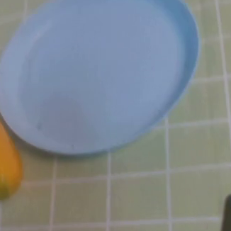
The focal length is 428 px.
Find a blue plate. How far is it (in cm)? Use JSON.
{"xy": [98, 61], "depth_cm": 40.2}
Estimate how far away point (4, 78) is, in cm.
41.6
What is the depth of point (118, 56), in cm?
39.7
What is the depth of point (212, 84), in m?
0.355
